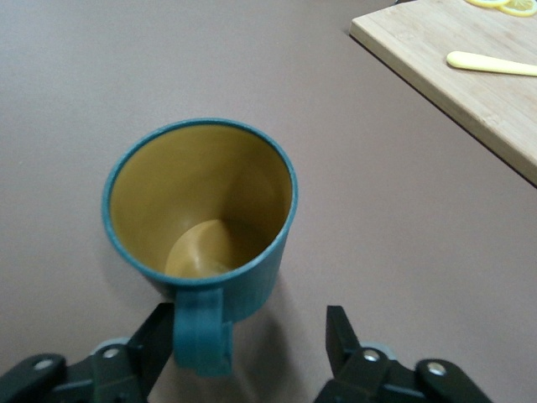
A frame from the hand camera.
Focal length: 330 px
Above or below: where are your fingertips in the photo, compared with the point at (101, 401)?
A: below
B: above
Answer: B
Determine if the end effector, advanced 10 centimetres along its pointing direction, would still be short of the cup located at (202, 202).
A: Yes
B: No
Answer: B
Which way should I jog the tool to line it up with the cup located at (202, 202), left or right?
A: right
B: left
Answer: B
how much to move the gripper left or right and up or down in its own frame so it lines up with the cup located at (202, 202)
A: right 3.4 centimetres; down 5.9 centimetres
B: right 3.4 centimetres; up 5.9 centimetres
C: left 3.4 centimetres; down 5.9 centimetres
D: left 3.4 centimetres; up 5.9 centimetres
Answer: D
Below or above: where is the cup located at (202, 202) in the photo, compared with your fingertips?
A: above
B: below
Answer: A
